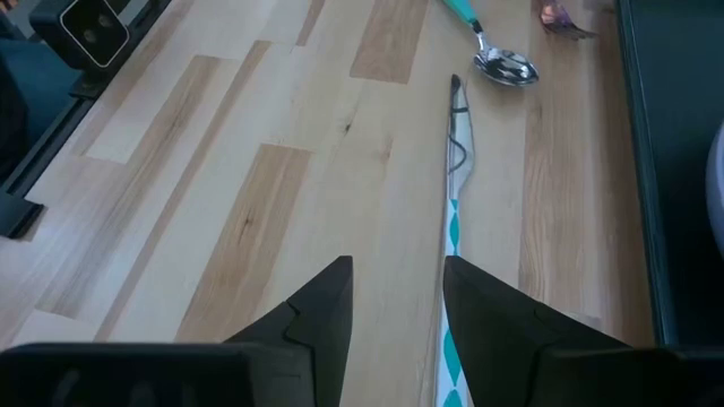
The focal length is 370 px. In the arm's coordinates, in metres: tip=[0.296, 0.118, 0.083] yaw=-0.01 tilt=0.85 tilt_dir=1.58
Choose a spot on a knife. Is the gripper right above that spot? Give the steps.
Knife: at (455, 170)
Going straight down, the gripper lands at: (387, 328)
Error right in the picture: about 0.046 m
Error up in the picture: about 0.096 m
Picture right, in the arm's axes = (cos(yaw), sin(yaw)) = (cos(-0.01), sin(-0.01)) = (1.000, -0.010)
Picture up, in the arm's axes = (-sin(yaw), cos(yaw)) = (0.010, 1.000)
Move = error right * picture right + error up * picture up = 0.046 * (1.000, -0.010) + 0.096 * (0.010, 1.000) = (0.047, 0.096) m
Target = tip + move = (0.296, 0.118) + (0.047, 0.096) = (0.343, 0.214) m
Distance to move = sqrt(0.047^2 + 0.096^2) = 0.107 m
Lined up (within 0.02 m)? 0.107 >= 0.02, so no
